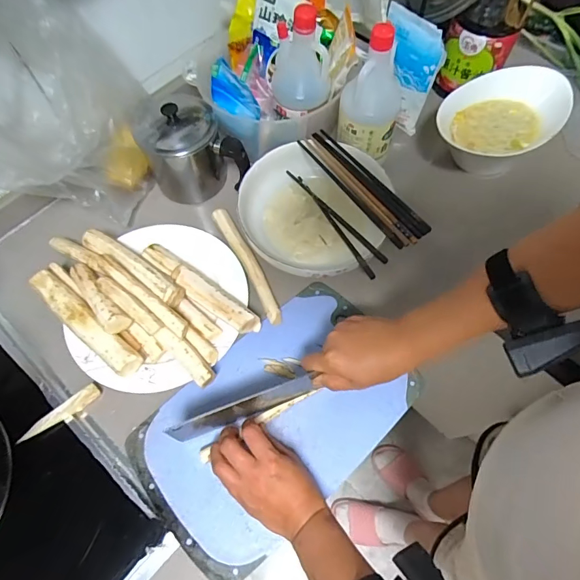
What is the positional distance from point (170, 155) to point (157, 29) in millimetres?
264

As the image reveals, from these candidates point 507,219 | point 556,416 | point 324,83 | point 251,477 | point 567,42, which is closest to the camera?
point 556,416

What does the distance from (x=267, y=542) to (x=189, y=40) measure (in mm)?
769

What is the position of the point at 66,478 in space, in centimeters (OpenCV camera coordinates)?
(-37.5, 31.6, 66.9)

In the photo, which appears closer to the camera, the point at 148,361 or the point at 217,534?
the point at 217,534

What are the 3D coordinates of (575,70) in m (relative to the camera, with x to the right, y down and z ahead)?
(0.545, -0.418, 0.759)

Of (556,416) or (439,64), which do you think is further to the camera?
(439,64)

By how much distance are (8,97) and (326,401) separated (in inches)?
22.50

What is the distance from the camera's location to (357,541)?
1.061m

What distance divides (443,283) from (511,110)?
30.9cm

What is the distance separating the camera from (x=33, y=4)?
439 mm

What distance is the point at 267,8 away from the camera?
61.9 centimetres

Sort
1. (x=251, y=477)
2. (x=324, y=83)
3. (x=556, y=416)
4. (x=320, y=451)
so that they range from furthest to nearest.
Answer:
(x=324, y=83), (x=320, y=451), (x=251, y=477), (x=556, y=416)

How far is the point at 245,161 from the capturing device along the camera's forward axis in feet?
1.962

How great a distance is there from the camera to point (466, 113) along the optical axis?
648mm

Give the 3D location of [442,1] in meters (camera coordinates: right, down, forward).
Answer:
(0.244, -0.461, 0.637)

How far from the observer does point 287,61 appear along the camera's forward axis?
54.9 cm

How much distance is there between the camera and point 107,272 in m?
0.516

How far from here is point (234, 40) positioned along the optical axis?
2.188 ft

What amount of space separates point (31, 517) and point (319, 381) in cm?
54.1

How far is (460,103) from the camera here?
0.646 m

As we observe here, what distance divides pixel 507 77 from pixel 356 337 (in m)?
0.525

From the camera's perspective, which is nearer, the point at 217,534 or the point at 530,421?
the point at 530,421
